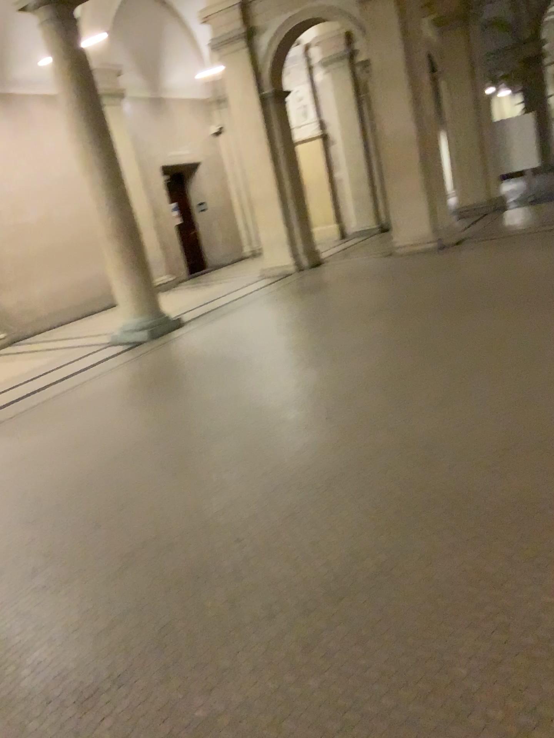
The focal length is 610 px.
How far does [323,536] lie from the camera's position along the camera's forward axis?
2576 mm

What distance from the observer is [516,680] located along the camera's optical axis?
1668 mm

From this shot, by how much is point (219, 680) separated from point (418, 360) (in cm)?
314

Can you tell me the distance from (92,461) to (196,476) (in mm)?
977

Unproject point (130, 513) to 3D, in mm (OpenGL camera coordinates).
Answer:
(-757, -792, -3195)

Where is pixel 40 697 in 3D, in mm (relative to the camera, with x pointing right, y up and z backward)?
(-768, -1101, -2008)

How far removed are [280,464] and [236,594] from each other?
44.5 inches

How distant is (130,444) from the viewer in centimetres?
427

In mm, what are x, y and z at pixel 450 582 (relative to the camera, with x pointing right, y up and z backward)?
(600, -762, -2113)

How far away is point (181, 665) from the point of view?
2.01 meters

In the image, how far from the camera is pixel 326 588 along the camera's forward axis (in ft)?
7.33

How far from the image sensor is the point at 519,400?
3.50 m

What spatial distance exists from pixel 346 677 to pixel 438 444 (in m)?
1.60

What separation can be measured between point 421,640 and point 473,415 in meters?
1.78

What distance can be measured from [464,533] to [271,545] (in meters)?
0.79

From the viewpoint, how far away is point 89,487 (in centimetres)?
366

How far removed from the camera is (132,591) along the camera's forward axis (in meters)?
2.49

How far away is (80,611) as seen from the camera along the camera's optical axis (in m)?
2.43
